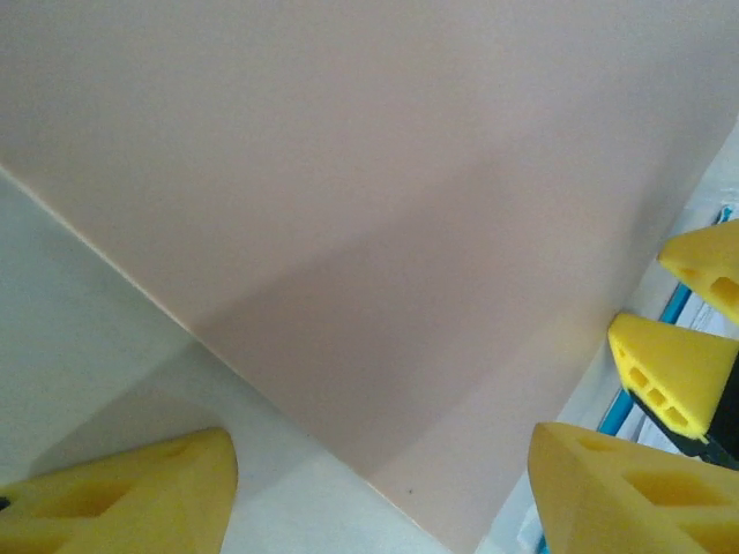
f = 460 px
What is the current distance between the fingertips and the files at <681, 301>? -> 313 mm
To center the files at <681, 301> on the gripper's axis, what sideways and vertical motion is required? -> 217 mm to the right, then 82 mm down
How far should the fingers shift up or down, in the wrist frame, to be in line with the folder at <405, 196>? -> 42 mm up
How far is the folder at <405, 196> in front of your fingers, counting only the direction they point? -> 37 mm
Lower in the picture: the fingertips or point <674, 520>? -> point <674, 520>
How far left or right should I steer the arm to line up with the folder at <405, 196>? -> 7 mm to the right
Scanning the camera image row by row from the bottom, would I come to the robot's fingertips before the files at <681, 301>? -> yes
